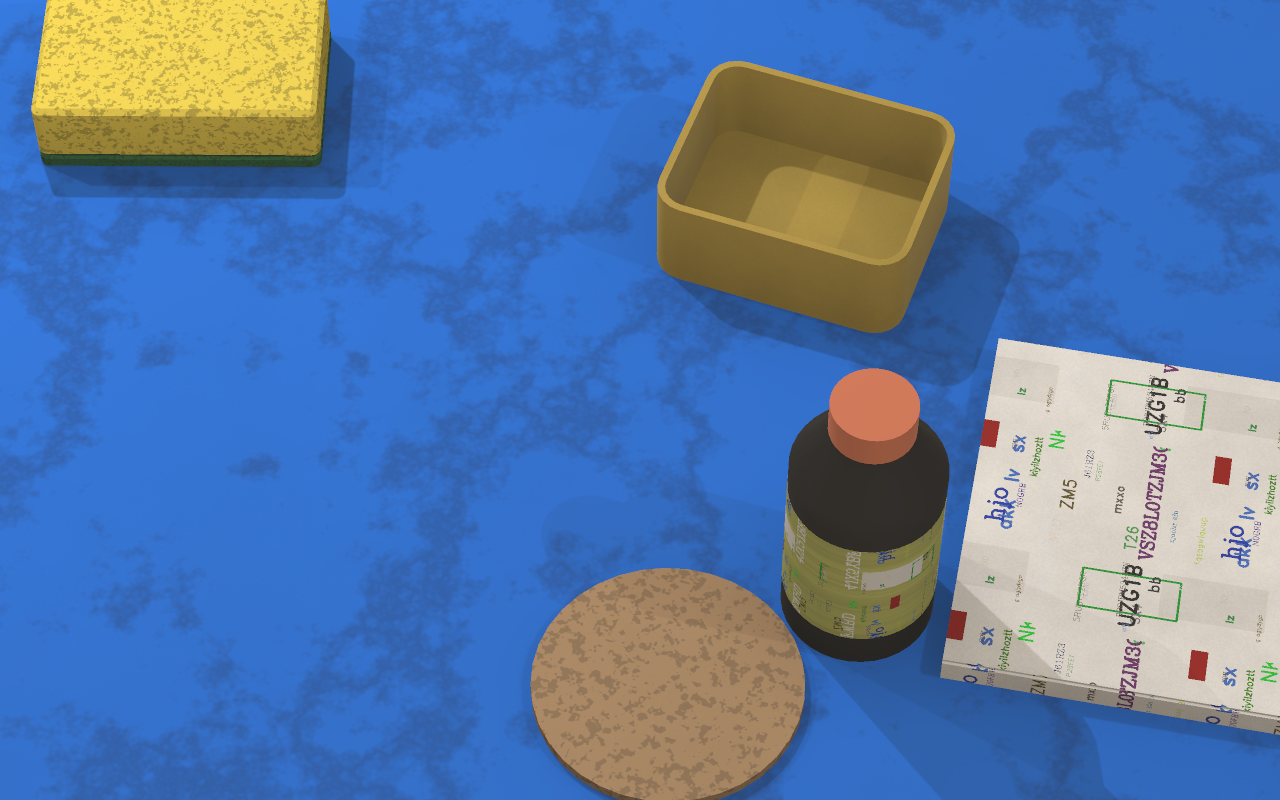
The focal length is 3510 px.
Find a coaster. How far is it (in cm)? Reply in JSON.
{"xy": [667, 686], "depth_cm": 122.4}
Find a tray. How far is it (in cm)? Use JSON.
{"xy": [804, 196], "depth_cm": 135.9}
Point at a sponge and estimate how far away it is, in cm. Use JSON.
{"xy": [182, 83], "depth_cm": 135.4}
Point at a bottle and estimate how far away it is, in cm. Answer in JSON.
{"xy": [864, 521], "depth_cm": 117.0}
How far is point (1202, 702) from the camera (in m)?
1.21
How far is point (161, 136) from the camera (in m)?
1.36
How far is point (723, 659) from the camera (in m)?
1.23
